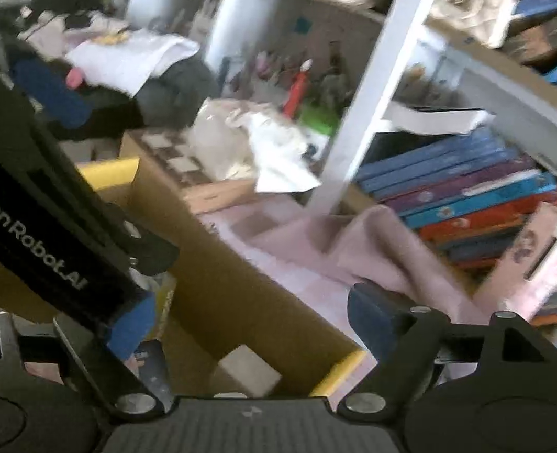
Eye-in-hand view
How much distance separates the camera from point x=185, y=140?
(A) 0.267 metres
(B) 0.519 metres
(B)

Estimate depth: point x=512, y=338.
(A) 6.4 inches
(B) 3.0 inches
(B)

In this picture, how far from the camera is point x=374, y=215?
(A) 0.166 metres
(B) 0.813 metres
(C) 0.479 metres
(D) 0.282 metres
(C)

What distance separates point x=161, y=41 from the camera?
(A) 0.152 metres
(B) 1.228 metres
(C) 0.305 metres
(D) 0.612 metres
(D)

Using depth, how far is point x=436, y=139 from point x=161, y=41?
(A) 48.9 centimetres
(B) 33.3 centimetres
(A)

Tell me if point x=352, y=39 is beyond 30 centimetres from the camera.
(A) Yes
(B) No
(A)

